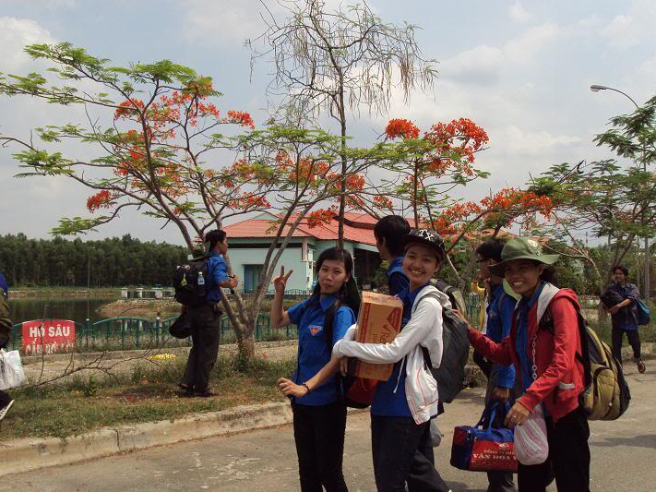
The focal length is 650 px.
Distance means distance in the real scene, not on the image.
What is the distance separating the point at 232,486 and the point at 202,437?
138 cm

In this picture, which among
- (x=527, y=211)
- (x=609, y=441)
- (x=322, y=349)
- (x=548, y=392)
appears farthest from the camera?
(x=527, y=211)

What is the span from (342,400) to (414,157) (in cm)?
525

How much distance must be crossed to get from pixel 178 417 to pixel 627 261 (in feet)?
108

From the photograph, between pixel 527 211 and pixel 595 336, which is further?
pixel 527 211

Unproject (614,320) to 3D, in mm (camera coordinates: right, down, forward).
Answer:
(4259, 1109, 9662)

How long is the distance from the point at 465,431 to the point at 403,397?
0.72 m

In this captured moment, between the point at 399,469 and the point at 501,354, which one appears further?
the point at 501,354

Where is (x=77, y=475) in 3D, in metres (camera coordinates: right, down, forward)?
(-1.87, 1.72, 4.93)

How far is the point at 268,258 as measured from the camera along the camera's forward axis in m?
8.19

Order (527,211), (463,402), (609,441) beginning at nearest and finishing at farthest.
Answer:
(609,441)
(463,402)
(527,211)

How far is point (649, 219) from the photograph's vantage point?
1296 cm

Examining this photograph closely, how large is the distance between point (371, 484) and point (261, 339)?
9.68m

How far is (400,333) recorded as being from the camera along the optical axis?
3015mm

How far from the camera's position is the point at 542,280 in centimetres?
332

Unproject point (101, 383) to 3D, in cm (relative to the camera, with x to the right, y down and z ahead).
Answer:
(-255, 155, 743)

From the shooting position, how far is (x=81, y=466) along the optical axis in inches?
203

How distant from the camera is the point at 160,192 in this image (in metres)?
7.51

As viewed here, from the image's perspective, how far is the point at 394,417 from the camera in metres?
3.02

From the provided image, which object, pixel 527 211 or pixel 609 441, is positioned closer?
pixel 609 441

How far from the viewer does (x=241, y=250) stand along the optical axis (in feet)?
118

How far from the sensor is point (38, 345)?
474 inches

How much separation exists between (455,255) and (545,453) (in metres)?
10.0
